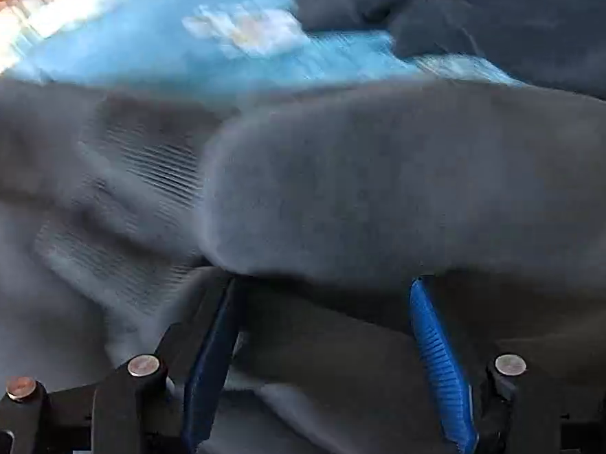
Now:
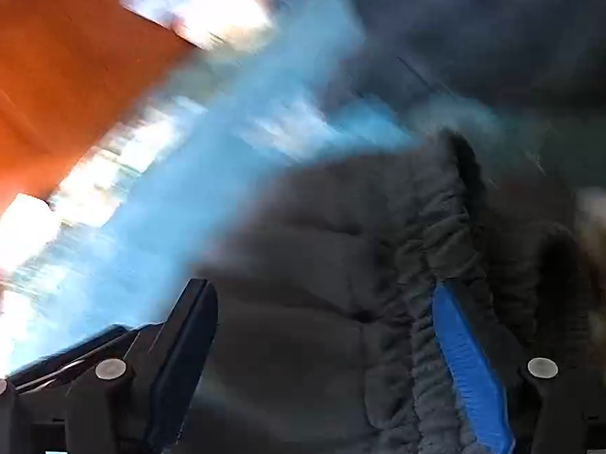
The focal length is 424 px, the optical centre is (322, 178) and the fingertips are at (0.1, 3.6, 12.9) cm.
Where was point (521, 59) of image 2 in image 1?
[555, 50]
